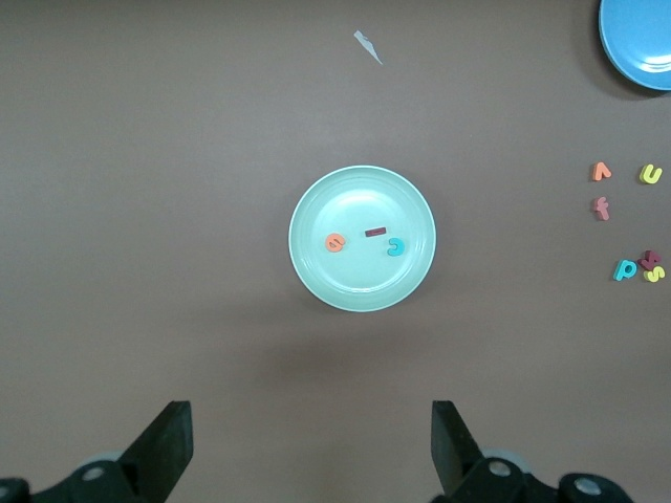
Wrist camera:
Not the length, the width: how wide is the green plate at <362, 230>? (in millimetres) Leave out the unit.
197
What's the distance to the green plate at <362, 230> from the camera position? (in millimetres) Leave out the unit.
563
